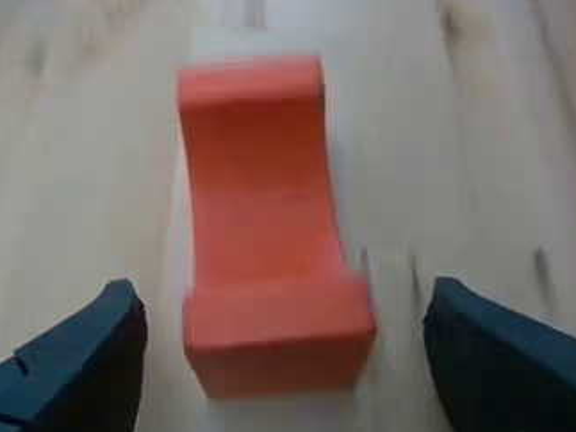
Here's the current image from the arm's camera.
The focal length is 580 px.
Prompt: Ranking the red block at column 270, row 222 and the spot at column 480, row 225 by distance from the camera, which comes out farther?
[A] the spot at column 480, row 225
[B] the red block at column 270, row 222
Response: [A]

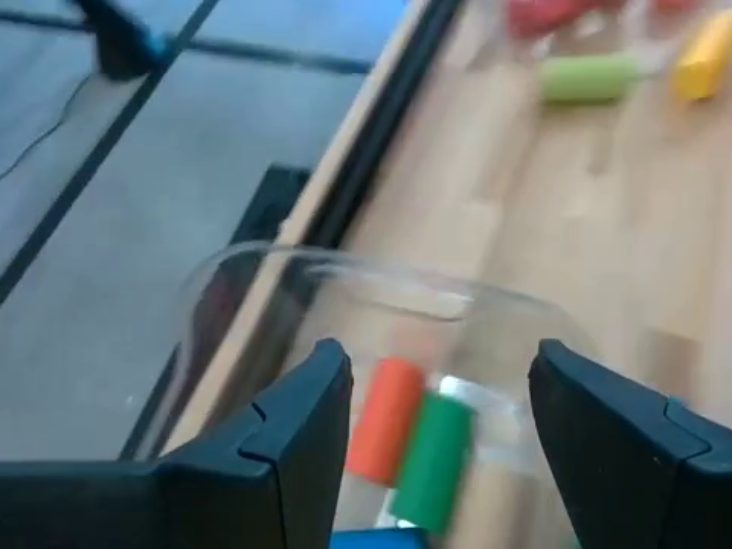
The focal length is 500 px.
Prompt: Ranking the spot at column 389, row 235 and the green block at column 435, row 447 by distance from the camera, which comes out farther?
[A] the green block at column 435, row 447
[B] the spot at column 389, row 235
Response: [B]

